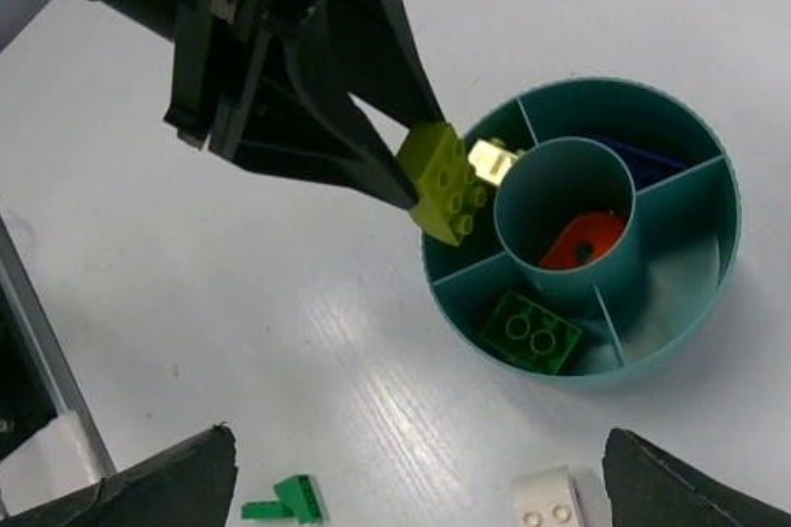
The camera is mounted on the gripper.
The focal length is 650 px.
Of the right or left border of the picture, which does the bowl at (x=673, y=293) sit away from? Answer: left
Which image half, right or left, should the arm drop a lid in so it is on the other side from the part of the bowl at (x=673, y=293)? Answer: left
